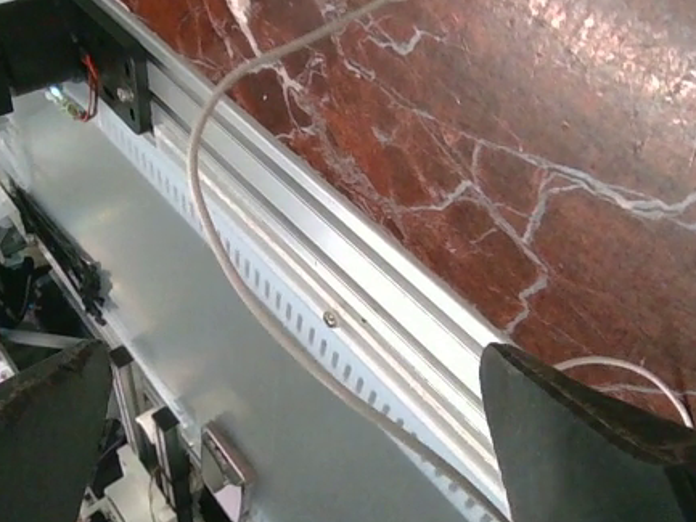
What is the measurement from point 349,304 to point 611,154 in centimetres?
17.4

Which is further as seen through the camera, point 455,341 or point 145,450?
point 145,450

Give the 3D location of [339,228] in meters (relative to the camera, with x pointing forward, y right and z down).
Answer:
(0.320, -0.005, -0.016)

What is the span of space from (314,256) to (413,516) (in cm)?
17.7

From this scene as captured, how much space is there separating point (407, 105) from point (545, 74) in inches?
2.46

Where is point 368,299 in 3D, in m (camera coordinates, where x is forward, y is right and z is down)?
(0.327, 0.010, 0.020)

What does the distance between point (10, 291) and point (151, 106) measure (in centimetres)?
378.7

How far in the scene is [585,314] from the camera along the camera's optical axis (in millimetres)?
231

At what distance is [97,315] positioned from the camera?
0.82m

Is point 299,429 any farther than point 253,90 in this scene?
Yes

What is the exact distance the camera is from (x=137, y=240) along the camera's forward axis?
1.921 ft

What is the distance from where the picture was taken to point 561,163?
21.1cm

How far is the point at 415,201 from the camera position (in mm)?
272

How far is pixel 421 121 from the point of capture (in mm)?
249

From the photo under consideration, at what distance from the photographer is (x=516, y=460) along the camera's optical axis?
12.3 cm

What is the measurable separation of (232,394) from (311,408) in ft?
0.49

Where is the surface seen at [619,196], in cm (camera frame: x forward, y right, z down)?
(20.2, 8.4, -2.0)

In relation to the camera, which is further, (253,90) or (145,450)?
(145,450)

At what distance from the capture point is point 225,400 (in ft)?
1.93

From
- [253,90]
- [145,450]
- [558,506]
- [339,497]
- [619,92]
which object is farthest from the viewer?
[145,450]

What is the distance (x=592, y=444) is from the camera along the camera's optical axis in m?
0.09

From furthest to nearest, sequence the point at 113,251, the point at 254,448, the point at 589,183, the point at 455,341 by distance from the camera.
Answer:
the point at 113,251, the point at 254,448, the point at 455,341, the point at 589,183

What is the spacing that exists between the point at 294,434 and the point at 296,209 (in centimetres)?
21.6
